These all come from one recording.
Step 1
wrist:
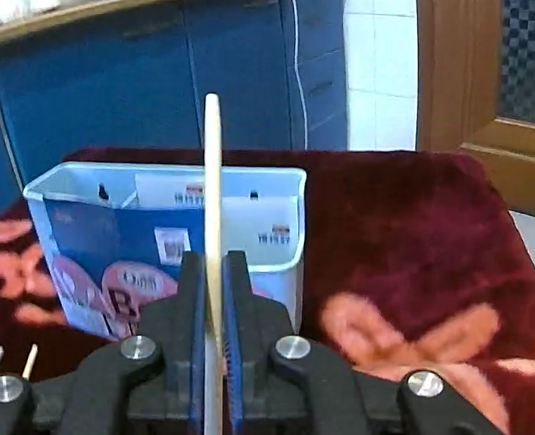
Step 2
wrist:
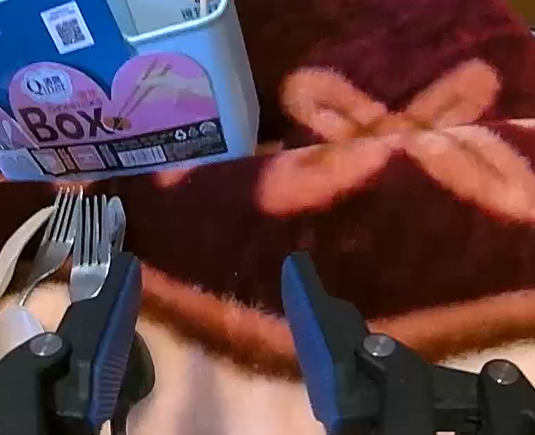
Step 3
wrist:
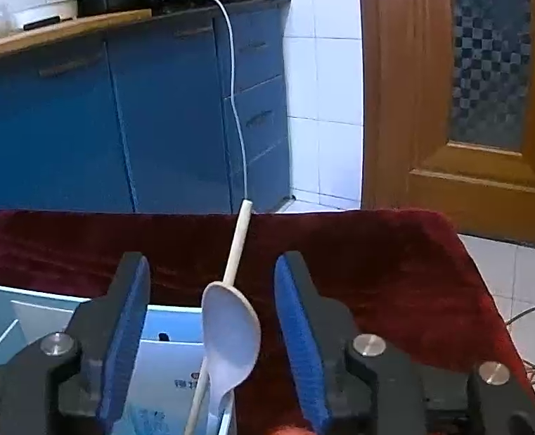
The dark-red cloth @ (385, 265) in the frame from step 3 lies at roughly 386 millimetres from the camera.
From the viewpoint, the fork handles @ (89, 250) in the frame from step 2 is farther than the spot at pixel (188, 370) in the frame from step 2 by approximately 39 millimetres.
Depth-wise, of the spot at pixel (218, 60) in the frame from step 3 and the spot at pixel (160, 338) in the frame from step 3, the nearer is the spot at pixel (160, 338) in the frame from step 3.
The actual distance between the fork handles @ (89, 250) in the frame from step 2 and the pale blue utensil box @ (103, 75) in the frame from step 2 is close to 87 millimetres.
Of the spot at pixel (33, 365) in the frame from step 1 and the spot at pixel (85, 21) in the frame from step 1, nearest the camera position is the spot at pixel (33, 365) in the frame from step 1.
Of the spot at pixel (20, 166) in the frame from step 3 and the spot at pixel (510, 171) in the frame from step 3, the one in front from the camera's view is the spot at pixel (20, 166) in the frame from step 3.
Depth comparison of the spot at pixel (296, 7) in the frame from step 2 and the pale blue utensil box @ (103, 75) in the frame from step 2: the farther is the spot at pixel (296, 7) in the frame from step 2.
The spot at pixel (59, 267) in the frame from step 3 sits 402 millimetres from the camera.
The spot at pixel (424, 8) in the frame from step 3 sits 1121 millimetres from the camera.
